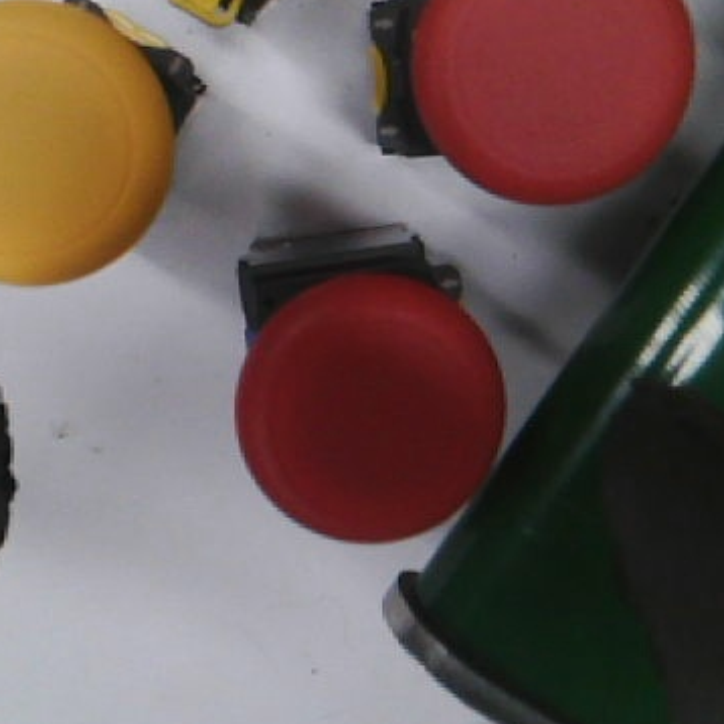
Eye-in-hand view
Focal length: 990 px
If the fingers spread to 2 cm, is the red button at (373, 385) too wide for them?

yes

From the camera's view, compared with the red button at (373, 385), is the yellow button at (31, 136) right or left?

left

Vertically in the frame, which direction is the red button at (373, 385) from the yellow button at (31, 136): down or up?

down

